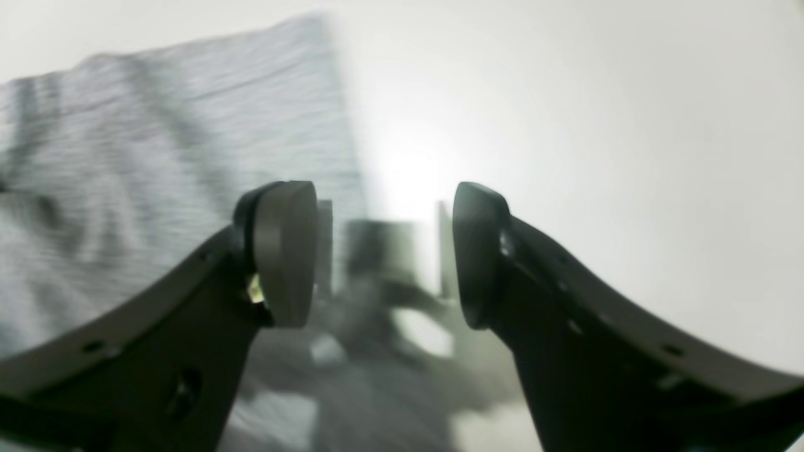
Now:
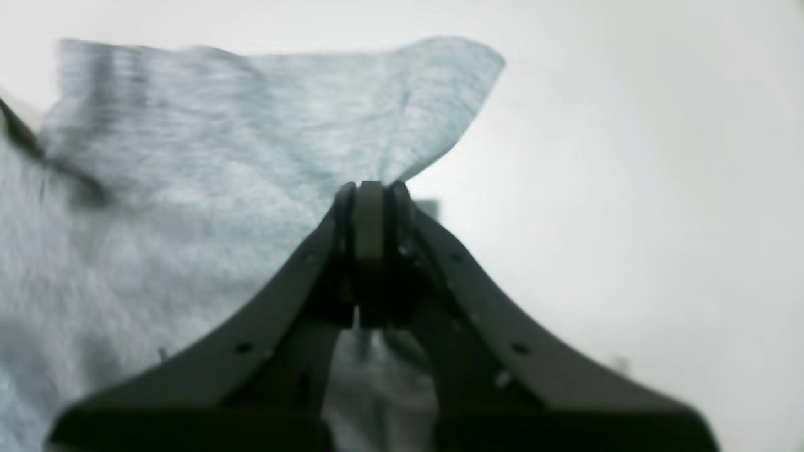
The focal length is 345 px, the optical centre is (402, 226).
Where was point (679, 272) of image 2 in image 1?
[563, 223]
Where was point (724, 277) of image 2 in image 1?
[597, 225]
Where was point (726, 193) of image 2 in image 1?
[591, 160]
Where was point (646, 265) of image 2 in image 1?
[536, 219]
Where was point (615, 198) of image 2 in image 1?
[508, 167]
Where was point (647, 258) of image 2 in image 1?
[537, 213]
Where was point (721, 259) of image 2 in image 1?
[593, 211]
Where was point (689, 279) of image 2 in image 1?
[571, 228]
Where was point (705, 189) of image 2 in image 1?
[575, 157]
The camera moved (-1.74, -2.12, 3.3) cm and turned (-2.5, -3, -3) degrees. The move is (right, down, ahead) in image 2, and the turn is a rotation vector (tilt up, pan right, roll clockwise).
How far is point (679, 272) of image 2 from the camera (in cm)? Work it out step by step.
In image 1: (563, 223)
Lens distortion: small
Without the rotation = (563, 223) rotated by (2.5, 3, 3) degrees = (586, 217)
Shift in x = 586 - 679 = -93 px
Pixels from centre = 586 - 402 = 184 px
Depth = (focal length · move right - pixels from centre · move ahead) / shift = (345 · (-1.74) - 184 · 3.3) / (-93) = (-600.3 - 607.2) / (-93) = -1207.5 / (-93) = 13.0 cm
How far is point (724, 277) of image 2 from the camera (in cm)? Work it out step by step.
In image 1: (597, 225)
Lens distortion: small
Without the rotation = (597, 225) rotated by (2.5, 3, 3) degrees = (622, 221)
Shift in x = 622 - 724 = -102 px
Pixels from centre = 622 - 402 = 220 px
Depth = (focal length · move right - pixels from centre · move ahead) / shift = (345 · (-1.74) - 220 · 3.3) / (-102) = (-600.3 - 726) / (-102) = -1326.3 / (-102) = 13.0 cm
